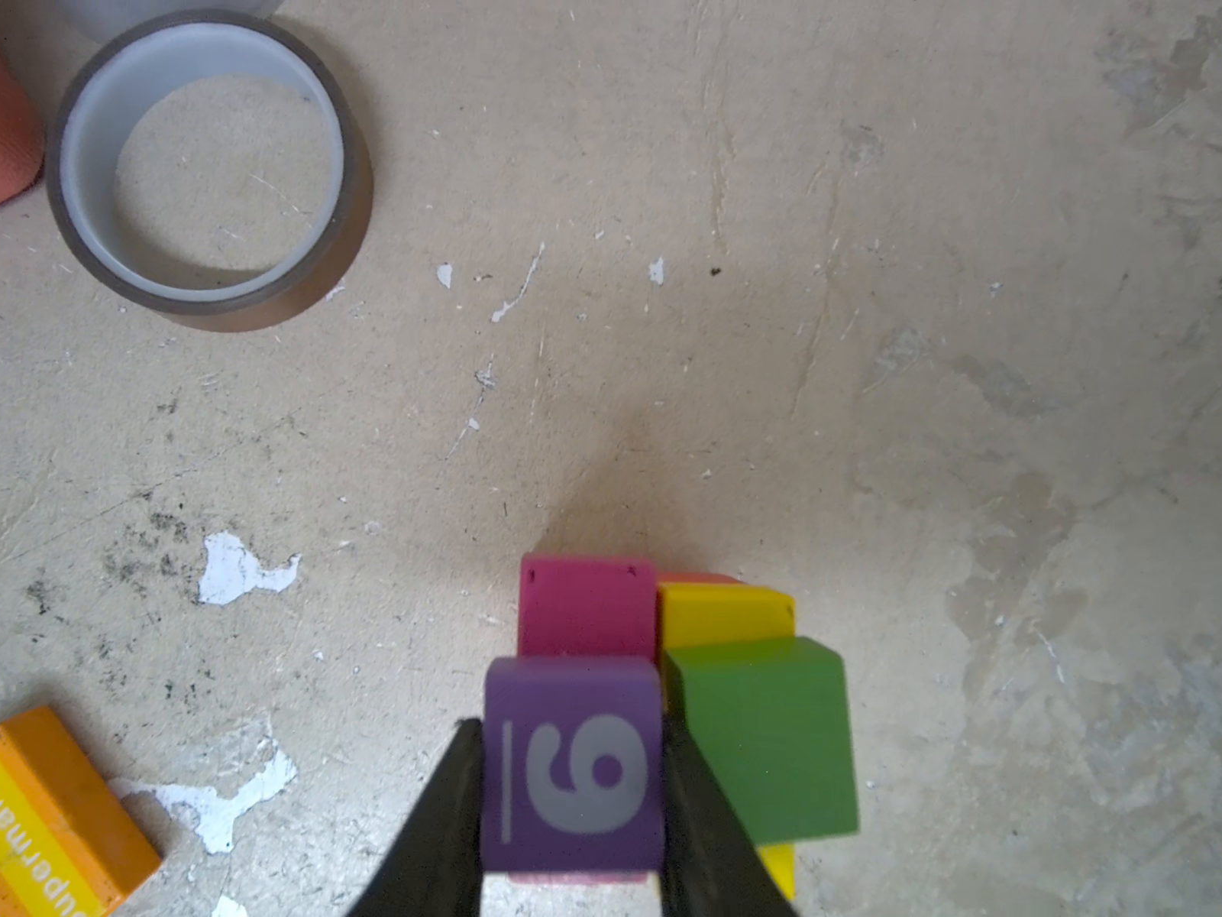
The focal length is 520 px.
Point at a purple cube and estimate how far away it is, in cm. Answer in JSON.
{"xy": [573, 714], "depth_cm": 8.7}
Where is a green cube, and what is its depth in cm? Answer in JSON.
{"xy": [757, 695], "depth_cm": 9.5}
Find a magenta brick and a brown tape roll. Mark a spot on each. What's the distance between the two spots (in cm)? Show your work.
Magenta brick: pixel (589, 600), depth ≈ 10.8 cm
Brown tape roll: pixel (181, 49), depth ≈ 16.3 cm
Offset across the image ≈ 19.5 cm
Depth offset = 16.3 − 10.8 = 5.5 cm
Total distance = √(offset across the image² + depth offset²) = √(19.5² + 5.5²) = 20.3 cm
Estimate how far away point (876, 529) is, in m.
0.173
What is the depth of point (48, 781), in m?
0.145
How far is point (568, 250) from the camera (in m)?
0.176
